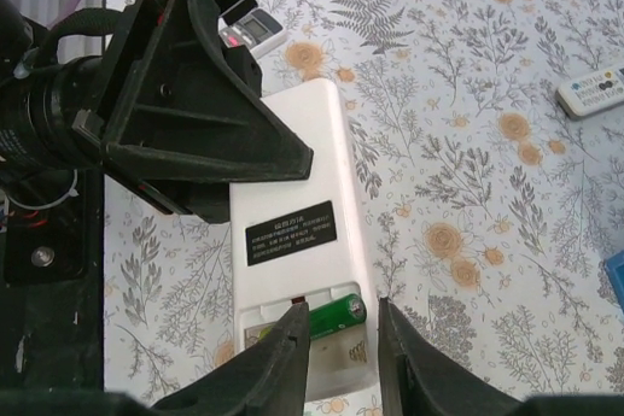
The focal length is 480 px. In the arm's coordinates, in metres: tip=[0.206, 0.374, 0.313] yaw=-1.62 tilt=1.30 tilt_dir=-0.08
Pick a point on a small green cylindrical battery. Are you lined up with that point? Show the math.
Small green cylindrical battery: at (345, 312)
Where the gripper would land, going straight down: (340, 321)
Error right in the picture ~ 0.002 m
Error up in the picture ~ 0.002 m
Picture right, in the arm's axes = (cos(yaw), sin(yaw)) = (cos(-1.62), sin(-1.62)) = (-0.049, -0.999)
Picture up, in the arm's axes = (-sin(yaw), cos(yaw)) = (0.999, -0.049)
Move = error right * picture right + error up * picture up = 0.002 * (-0.049, -0.999) + 0.002 * (0.999, -0.049) = (0.002, -0.002) m
New position = tip + move = (0.206, 0.374) + (0.002, -0.002) = (0.208, 0.372) m
Distance to move = sqrt(0.002**2 + (-0.002)**2) = 0.003 m
Lined up (within 0.02 m)? 0.003 < 0.02, so yes
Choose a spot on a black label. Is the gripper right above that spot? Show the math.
Black label: at (308, 228)
Where the gripper would land, going straight down: (340, 321)
Error right in the picture ~ -0.012 m
Error up in the picture ~ 0.036 m
Picture right, in the arm's axes = (cos(yaw), sin(yaw)) = (cos(-1.62), sin(-1.62)) = (-0.049, -0.999)
Picture up, in the arm's axes = (-sin(yaw), cos(yaw)) = (0.999, -0.049)
Move = error right * picture right + error up * picture up = -0.012 * (-0.049, -0.999) + 0.036 * (0.999, -0.049) = (0.037, 0.010) m
New position = tip + move = (0.206, 0.374) + (0.037, 0.010) = (0.243, 0.384) m
Distance to move = sqrt(0.037**2 + 0.010**2) = 0.038 m
Lined up (within 0.02 m)? 0.038 >= 0.02, so no
